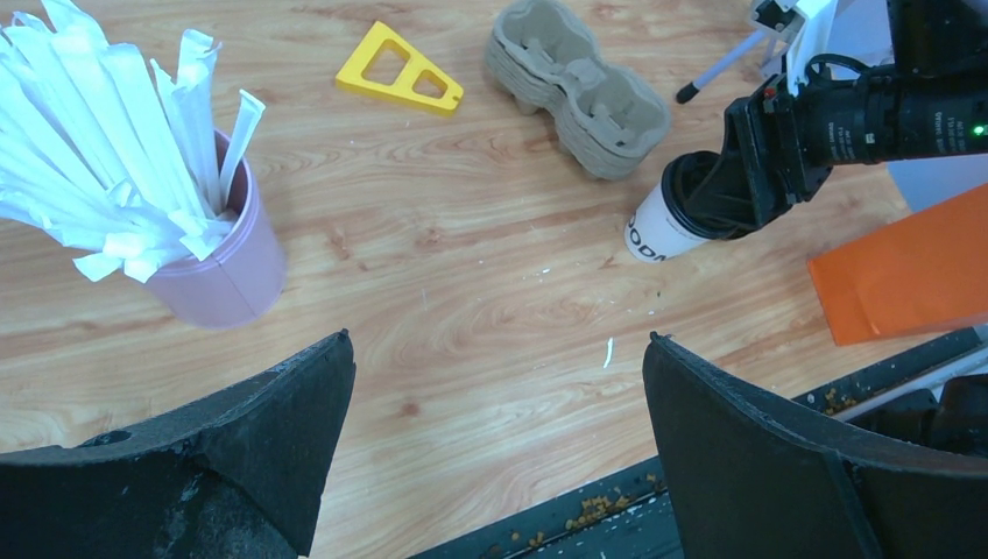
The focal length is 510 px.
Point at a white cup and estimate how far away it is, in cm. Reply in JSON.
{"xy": [660, 239], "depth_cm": 51.0}
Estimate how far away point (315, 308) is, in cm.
45.9
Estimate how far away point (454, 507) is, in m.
0.436
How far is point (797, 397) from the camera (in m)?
0.566
